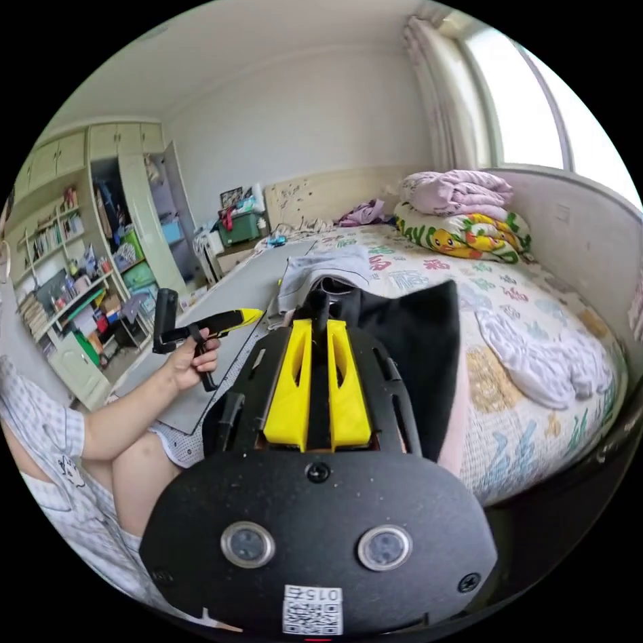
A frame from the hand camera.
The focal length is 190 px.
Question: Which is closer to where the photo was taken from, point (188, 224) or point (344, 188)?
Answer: point (344, 188)

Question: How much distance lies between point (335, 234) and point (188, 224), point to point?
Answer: 2.38 metres

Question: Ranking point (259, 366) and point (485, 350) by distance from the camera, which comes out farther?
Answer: point (485, 350)

